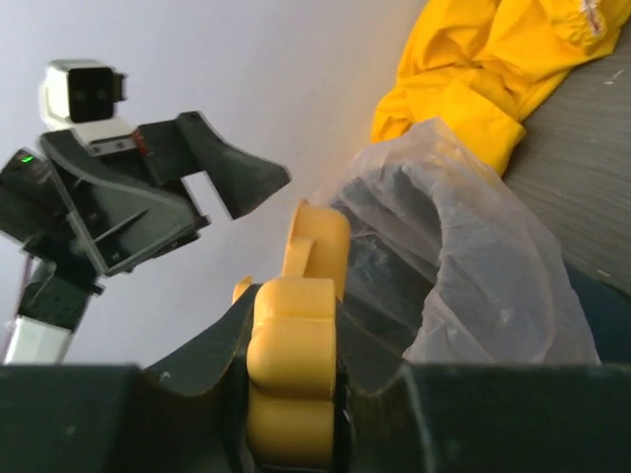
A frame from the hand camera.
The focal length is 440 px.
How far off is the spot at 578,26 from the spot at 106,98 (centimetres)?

53.0 centimeters

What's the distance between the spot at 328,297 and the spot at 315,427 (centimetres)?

2.7 centimeters

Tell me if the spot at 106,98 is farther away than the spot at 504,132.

no

